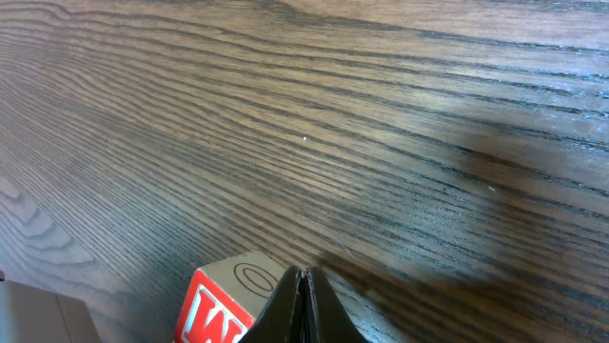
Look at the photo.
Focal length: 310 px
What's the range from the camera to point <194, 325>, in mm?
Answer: 96 mm.
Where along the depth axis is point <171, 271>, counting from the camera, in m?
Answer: I'd say 0.153 m.
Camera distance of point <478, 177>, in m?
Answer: The depth is 0.084 m.
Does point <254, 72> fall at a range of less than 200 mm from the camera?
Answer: yes
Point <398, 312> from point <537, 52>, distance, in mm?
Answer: Somewhere around 81 mm.
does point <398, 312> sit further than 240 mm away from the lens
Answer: no
